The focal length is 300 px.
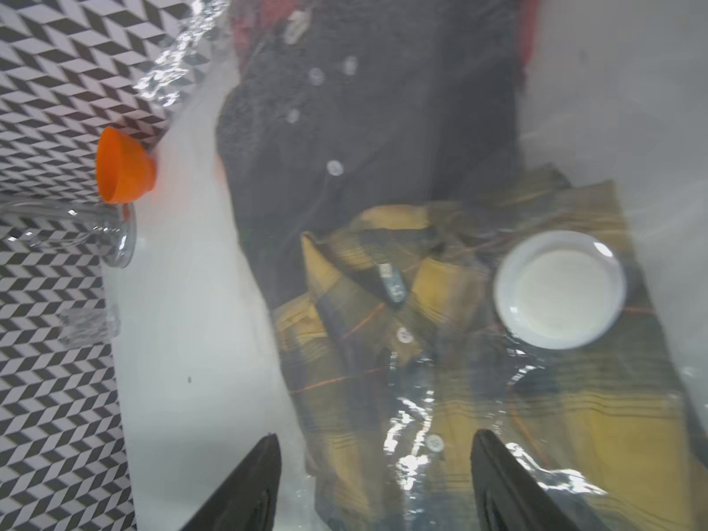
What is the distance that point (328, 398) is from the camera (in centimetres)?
25.6

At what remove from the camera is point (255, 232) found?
12.84 inches

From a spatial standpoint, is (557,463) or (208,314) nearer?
(557,463)

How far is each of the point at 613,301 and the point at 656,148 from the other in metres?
0.098

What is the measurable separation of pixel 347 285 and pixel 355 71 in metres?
0.156

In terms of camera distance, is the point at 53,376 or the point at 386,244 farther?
the point at 53,376

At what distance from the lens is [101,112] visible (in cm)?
44.9

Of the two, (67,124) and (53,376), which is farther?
(53,376)

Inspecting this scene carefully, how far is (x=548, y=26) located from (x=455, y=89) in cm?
6.7

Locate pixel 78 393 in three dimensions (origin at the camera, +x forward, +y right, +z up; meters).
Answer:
(0.608, -0.584, -0.252)

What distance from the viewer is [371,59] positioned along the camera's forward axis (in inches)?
8.93

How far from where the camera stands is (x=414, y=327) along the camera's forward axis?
206 mm

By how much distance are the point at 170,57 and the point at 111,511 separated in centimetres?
83.6

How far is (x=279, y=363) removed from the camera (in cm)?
31.8

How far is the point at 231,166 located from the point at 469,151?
10.89 inches

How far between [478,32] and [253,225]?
0.253 metres

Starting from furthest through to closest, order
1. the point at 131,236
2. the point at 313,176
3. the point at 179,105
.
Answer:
the point at 131,236
the point at 179,105
the point at 313,176

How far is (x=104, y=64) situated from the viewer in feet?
1.278

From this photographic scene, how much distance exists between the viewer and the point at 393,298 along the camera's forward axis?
8.52 inches

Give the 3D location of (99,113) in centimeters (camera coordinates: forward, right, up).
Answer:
(44.9, -38.7, 21.6)

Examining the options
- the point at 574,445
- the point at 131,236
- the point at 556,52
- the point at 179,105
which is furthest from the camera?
the point at 131,236

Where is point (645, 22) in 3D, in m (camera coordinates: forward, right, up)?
(0.178, 0.167, 0.131)

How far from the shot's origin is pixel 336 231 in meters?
0.244
